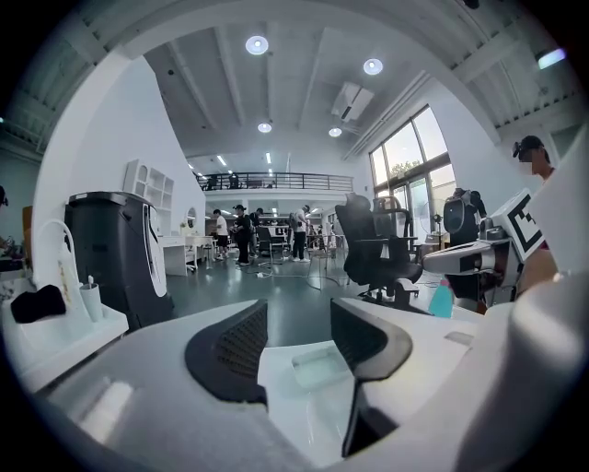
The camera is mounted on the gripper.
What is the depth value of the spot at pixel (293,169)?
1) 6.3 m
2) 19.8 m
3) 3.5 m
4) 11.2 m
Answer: 1)
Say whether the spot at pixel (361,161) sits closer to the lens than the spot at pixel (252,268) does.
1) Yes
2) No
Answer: 2)
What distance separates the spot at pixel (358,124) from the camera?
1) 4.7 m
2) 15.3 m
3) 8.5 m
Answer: 1)
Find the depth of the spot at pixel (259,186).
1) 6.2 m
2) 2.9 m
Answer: 1)
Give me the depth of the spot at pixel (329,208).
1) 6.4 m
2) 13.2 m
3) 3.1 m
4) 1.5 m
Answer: 1)
